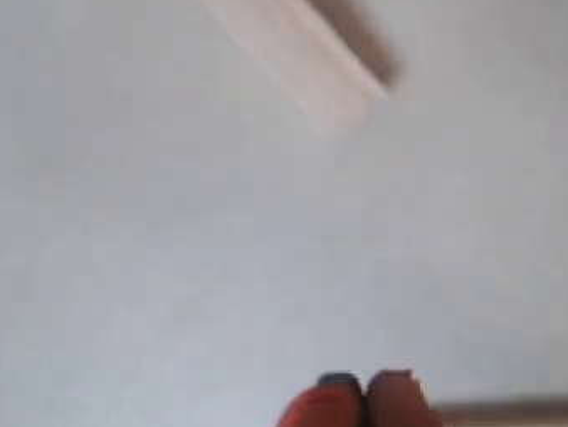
- What's the z-distance of pixel (165, 163) from the camera? Measure in mm. Format: JSON
- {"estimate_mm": 201}
- how far away is pixel (488, 106) from the camera in this shot
Measure in mm. Format: JSON
- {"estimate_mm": 179}
- What is the distance between the camera and pixel (501, 103)? Measure in mm. Format: JSON
- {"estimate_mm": 178}
- Determine whether pixel (204, 202) is positioned at a distance of less than 100 millimeters from the camera. Format: JSON
- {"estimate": false}
- Guess how far pixel (498, 98) is from the lens. Measure in mm. Format: JSON
- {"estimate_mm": 178}
